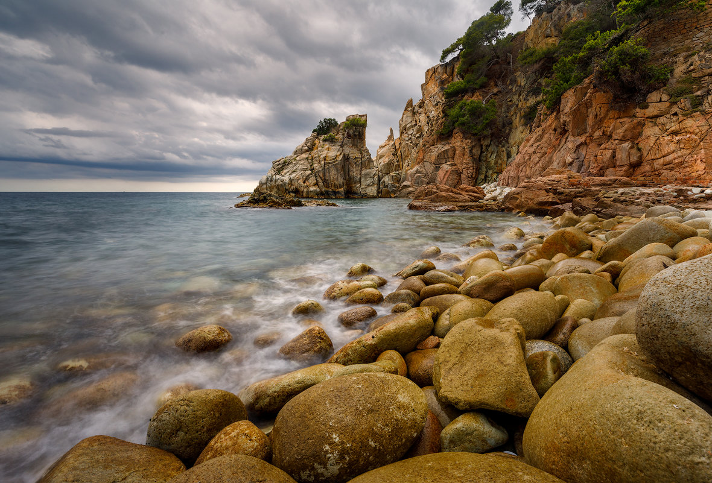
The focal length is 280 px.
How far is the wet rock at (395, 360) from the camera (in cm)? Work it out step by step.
Opposite edges: (376, 358), (407, 375)
True size ≈ 38.1 cm
Apparent size = √((407 - 376)² + (375 - 358)²) = 35 px
Depth = focal length × true size / apparent size = 280 × 38.1 / 35 = 304.8 cm
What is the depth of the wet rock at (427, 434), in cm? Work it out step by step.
Opposite edges: (430, 410), (404, 458)
True size ≈ 38.6 cm
Apparent size = √((430 - 404)² + (458 - 410)²) = 55 px
Depth = focal length × true size / apparent size = 280 × 38.6 / 55 = 196.5 cm
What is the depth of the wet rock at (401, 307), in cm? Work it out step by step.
Opposite edges: (391, 308), (412, 306)
True size ≈ 34.7 cm
Apparent size = √((412 - 391)² + (308 - 306)²) = 21 px
Depth = focal length × true size / apparent size = 280 × 34.7 / 21 = 462.7 cm
